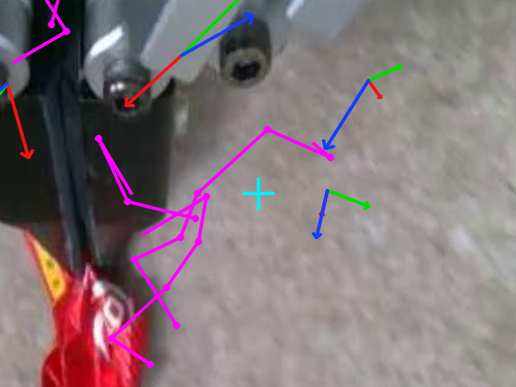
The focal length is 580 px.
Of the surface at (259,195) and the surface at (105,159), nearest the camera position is the surface at (105,159).
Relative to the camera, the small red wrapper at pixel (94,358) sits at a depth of 0.118 metres.
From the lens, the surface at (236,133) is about 0.119 metres away.
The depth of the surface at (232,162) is 0.120 metres.
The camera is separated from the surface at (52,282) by 0.120 metres.
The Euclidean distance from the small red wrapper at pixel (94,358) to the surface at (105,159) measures 0.037 metres.
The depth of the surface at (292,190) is 0.120 metres.
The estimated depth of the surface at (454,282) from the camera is 0.120 metres.
